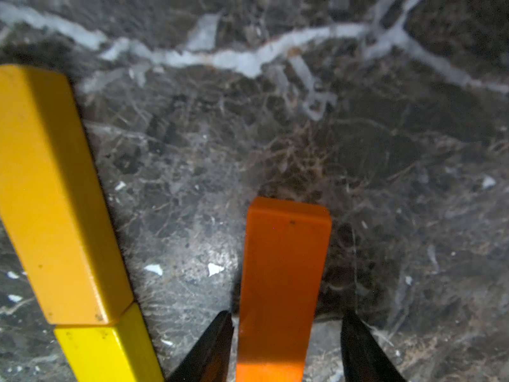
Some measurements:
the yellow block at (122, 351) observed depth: 0.09 m.
